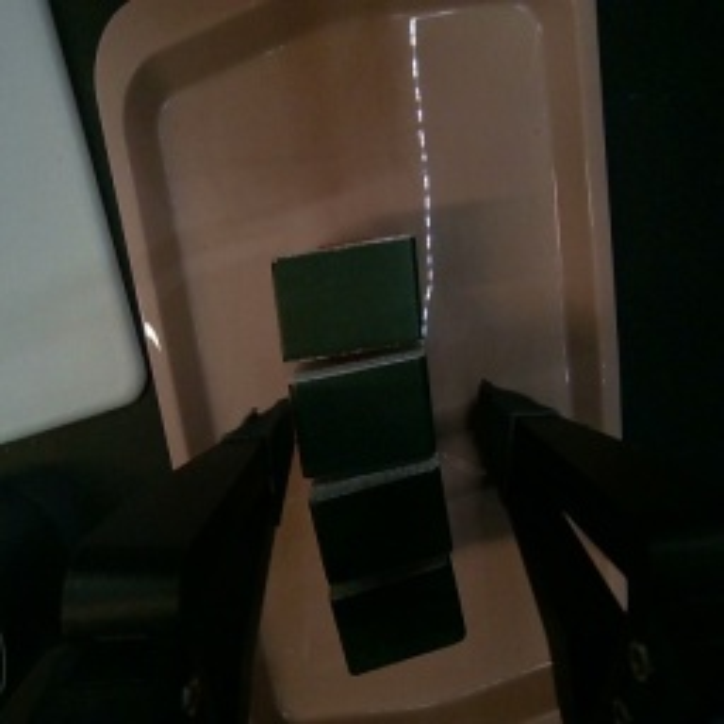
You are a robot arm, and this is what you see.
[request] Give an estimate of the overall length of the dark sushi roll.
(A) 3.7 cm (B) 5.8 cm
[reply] (A)
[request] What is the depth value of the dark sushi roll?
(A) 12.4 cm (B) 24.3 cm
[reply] (A)
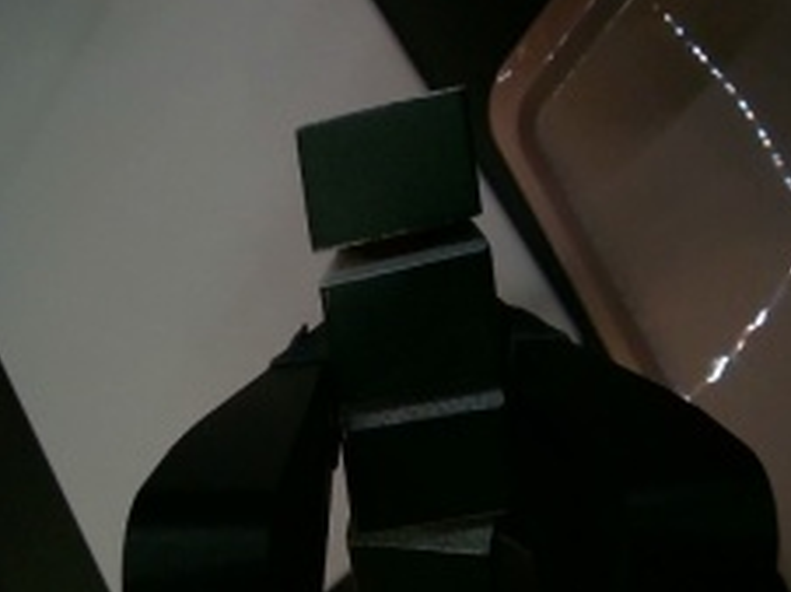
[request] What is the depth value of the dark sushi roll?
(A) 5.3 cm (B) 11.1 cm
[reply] (B)
